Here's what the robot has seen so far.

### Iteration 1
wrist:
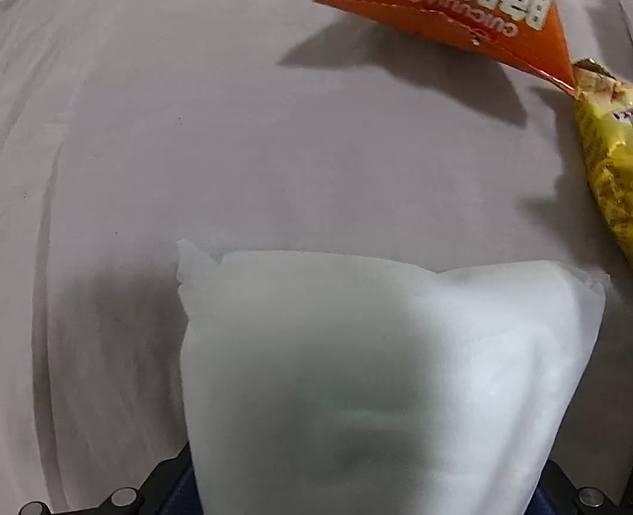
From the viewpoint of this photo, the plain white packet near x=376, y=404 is 0.065 m away.
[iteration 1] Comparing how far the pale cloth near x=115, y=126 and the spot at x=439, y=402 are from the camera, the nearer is the spot at x=439, y=402.
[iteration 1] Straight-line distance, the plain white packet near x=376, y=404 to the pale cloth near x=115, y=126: 0.140 m.

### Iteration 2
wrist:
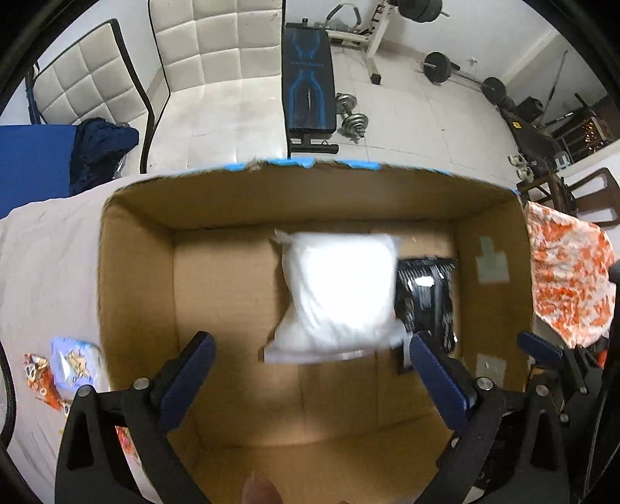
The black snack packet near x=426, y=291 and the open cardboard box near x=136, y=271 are 0.257 m apart.
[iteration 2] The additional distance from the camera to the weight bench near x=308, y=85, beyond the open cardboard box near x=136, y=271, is 0.810 m.
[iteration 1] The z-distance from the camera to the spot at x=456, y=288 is 0.073 m.
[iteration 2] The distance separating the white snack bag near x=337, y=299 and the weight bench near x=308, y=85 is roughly 1.198 m.
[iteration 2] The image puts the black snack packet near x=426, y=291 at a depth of 0.215 m.
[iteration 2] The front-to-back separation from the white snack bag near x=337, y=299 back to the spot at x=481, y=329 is 0.037 m.
